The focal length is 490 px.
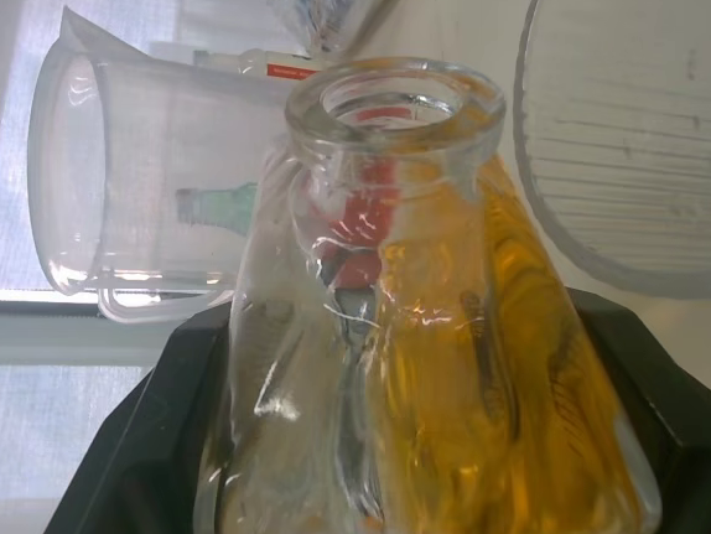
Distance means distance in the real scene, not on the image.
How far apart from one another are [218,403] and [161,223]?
27.9cm

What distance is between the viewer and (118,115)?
0.995 feet

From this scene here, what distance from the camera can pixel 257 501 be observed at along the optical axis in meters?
0.06

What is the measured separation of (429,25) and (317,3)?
8.02 inches

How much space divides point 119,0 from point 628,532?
100.2 cm

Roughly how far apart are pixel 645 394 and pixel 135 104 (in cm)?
32.7

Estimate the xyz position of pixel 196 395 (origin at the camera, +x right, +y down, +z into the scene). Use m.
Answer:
(-0.021, 0.017, 0.065)

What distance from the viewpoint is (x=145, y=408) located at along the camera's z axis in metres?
0.06

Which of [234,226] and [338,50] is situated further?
[338,50]

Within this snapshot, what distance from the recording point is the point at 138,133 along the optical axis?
1.001ft

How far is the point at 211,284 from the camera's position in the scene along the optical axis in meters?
0.37

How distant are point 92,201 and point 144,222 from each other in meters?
0.03

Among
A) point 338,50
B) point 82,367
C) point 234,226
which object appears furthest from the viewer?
point 82,367

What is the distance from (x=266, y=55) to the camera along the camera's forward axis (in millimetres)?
604

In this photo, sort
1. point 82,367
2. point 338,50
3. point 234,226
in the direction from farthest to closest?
point 82,367 > point 338,50 > point 234,226

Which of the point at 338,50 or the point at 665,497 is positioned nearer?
the point at 665,497

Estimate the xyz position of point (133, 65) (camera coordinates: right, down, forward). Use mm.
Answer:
(-152, -137, 324)

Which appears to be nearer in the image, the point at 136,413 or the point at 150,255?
the point at 136,413

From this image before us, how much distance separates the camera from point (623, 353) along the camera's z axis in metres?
0.07

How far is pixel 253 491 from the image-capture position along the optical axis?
0.06m

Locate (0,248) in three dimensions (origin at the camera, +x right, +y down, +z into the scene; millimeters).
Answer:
(-542, -28, 724)

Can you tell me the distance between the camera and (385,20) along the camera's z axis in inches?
18.50

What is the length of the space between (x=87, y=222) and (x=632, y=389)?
0.32 m
